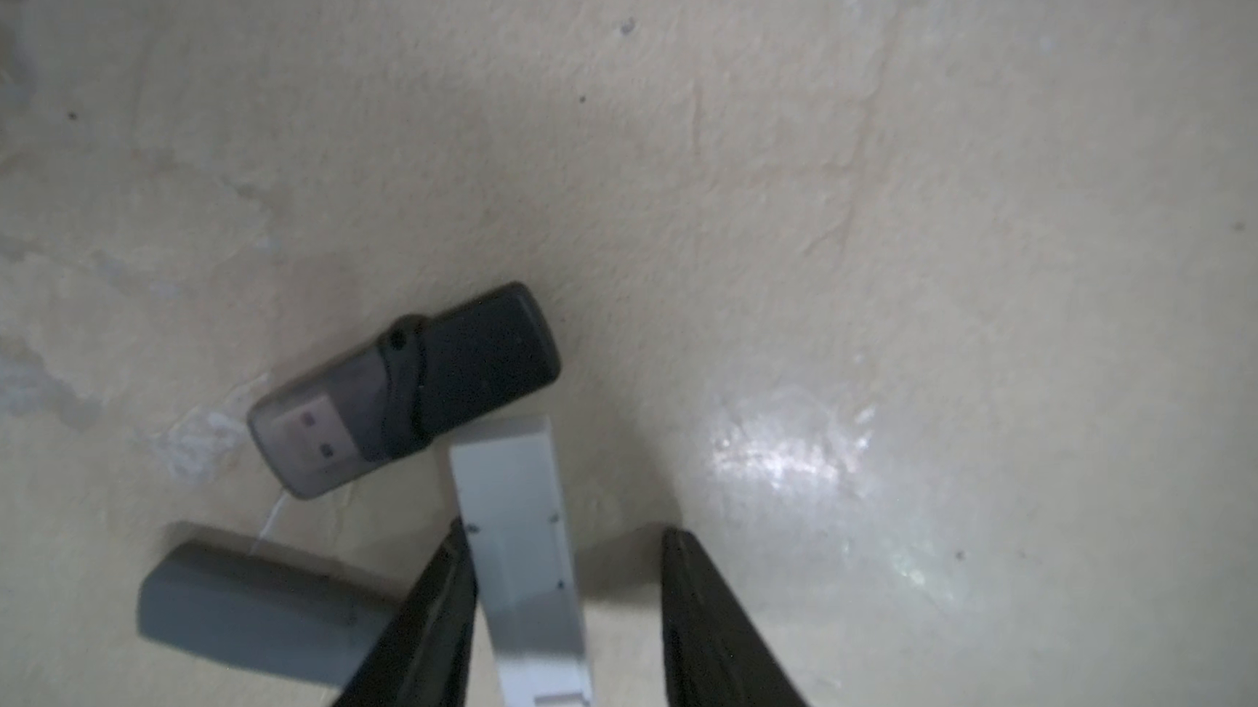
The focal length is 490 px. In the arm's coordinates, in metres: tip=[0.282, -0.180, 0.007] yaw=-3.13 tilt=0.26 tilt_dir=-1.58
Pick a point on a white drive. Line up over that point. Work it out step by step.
White drive: pixel (524, 559)
Spot straight below the gripper: (579, 558)
Gap right in the image ≈ -0.010 m
Gap up in the image ≈ 0.009 m
Image right, in the arm's axes = (cos(yaw), sin(yaw)) = (cos(-3.13), sin(-3.13)) = (-1.000, -0.012)
Image up, in the arm's axes = (-sin(yaw), cos(yaw)) = (0.012, -1.000)
Move = gap right × image right + gap up × image up = -0.010 × (-1.000, -0.012) + 0.009 × (0.012, -1.000) = (0.010, -0.009) m
Target = tip + move = (0.282, -0.180) + (0.010, -0.009) = (0.292, -0.189) m
Distance to move = √(0.010² + (-0.009)²) = 0.013 m
Lined up already (within 0.02 m)? 0.013 < 0.02, so yes
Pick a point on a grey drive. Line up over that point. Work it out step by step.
Grey drive: pixel (252, 605)
Spot straight below the gripper: (579, 558)
Gap right in the image ≈ -0.060 m
Gap up in the image ≈ -0.003 m
Image right, in the arm's axes = (cos(yaw), sin(yaw)) = (cos(-3.13), sin(-3.13)) = (-1.000, -0.012)
Image up, in the arm's axes = (-sin(yaw), cos(yaw)) = (0.012, -1.000)
Move = gap right × image right + gap up × image up = -0.060 × (-1.000, -0.012) + (-0.003) × (0.012, -1.000) = (0.060, 0.004) m
Target = tip + move = (0.282, -0.180) + (0.060, 0.004) = (0.342, -0.176) m
Distance to move = √(0.060² + 0.004²) = 0.060 m
Lined up already (within 0.02 m)? 0.060 ≥ 0.02, so no
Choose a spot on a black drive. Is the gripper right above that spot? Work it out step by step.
Black drive: pixel (420, 385)
Spot straight below the gripper: (579, 558)
Gap right in the image ≈ -0.026 m
Gap up in the image ≈ 0.038 m
Image right, in the arm's axes = (cos(yaw), sin(yaw)) = (cos(-3.13), sin(-3.13)) = (-1.000, -0.012)
Image up, in the arm's axes = (-sin(yaw), cos(yaw)) = (0.012, -1.000)
Move = gap right × image right + gap up × image up = -0.026 × (-1.000, -0.012) + 0.038 × (0.012, -1.000) = (0.026, -0.038) m
Target = tip + move = (0.282, -0.180) + (0.026, -0.038) = (0.308, -0.218) m
Distance to move = √(0.026² + (-0.038)²) = 0.046 m
Lined up (within 0.02 m)? 0.046 ≥ 0.02, so no
